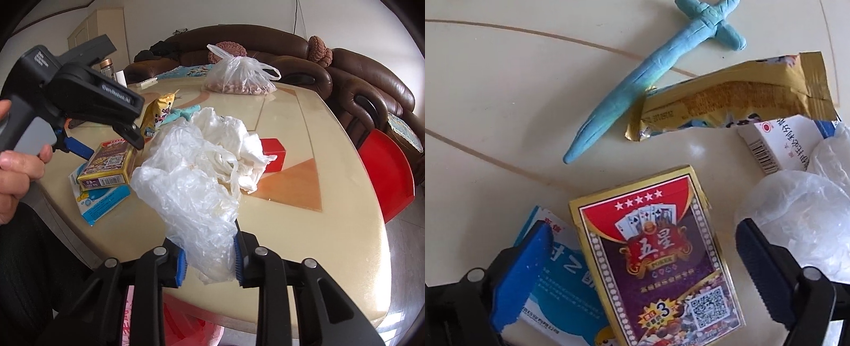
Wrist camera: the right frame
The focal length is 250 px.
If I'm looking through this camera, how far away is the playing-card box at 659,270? 10.4 centimeters
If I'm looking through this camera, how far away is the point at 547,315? 11.0 centimeters
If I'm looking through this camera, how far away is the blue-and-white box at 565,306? 11.1 centimeters
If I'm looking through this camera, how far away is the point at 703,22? 15.6 centimeters
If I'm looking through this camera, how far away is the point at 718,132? 16.0 centimeters
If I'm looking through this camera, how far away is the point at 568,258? 11.7 centimeters
